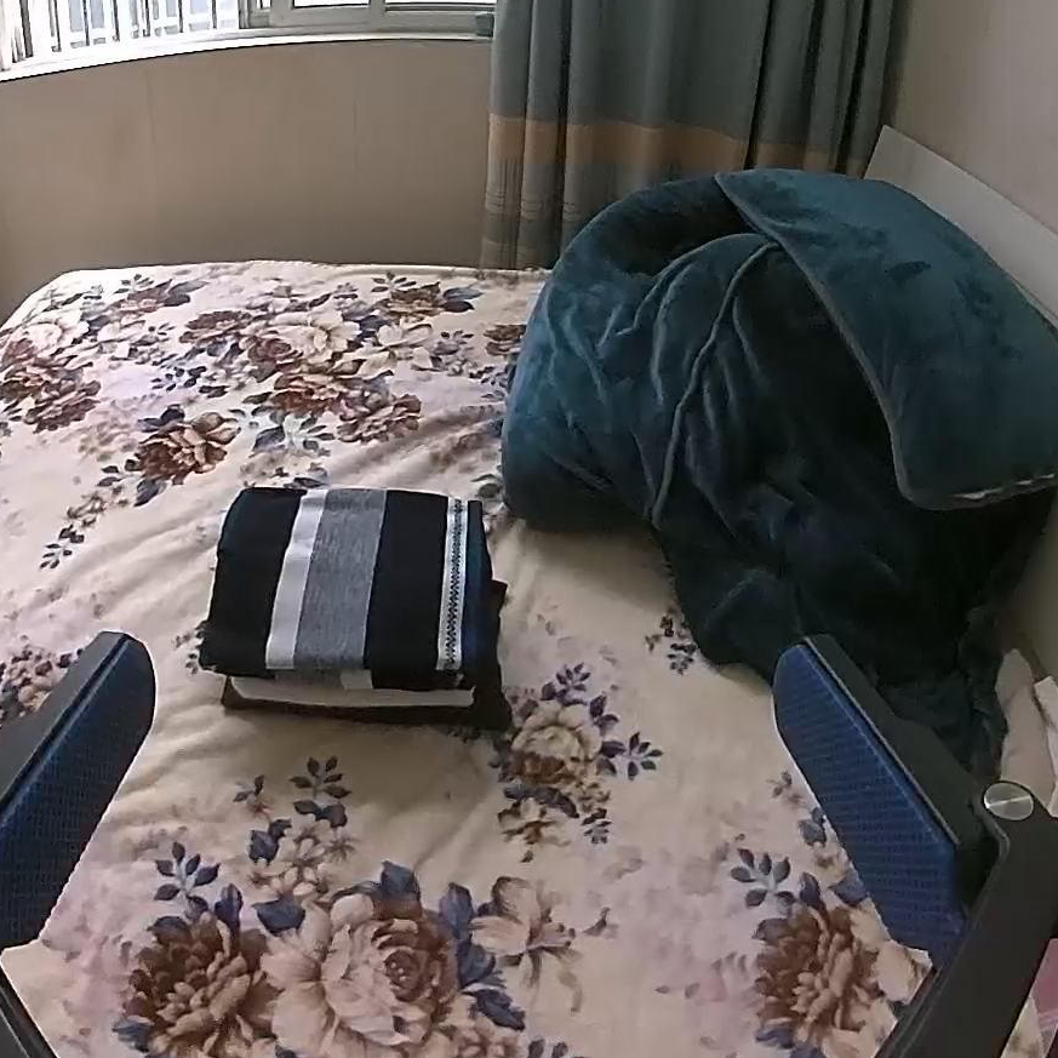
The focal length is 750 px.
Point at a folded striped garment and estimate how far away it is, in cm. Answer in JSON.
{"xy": [354, 596], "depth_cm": 67.8}
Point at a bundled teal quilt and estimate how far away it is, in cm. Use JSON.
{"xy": [784, 402], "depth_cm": 80.6}
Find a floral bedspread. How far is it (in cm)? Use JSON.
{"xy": [348, 875], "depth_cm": 56.5}
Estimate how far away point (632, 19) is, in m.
1.23
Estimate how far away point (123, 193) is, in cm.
159.2
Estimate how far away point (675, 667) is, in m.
0.75
